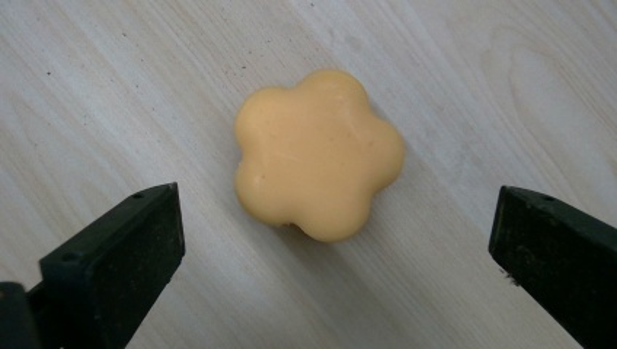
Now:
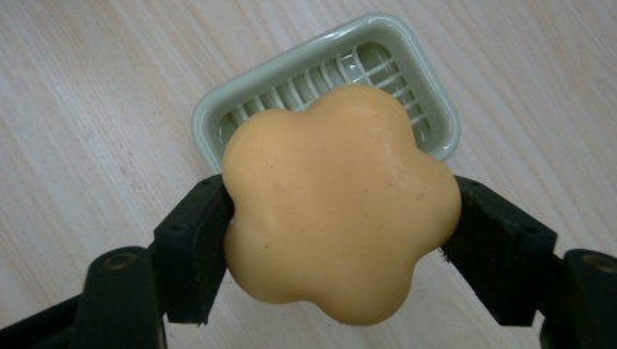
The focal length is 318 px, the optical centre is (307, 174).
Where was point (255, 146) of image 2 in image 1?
moved
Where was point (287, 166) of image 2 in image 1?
moved
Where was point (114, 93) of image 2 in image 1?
out of view
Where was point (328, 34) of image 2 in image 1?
out of view
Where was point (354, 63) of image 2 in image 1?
out of view
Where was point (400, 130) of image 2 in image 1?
moved
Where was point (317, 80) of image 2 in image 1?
out of view
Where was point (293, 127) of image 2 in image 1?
moved
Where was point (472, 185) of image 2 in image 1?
on the gripper
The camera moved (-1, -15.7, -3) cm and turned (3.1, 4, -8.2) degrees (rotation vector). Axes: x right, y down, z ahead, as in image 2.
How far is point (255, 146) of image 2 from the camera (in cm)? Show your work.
In image 1: it moved, so can't triangulate
Depth by eye ~ 7.7 cm
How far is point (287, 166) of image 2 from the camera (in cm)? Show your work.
In image 1: it moved, so can't triangulate
Depth by eye ~ 7.5 cm
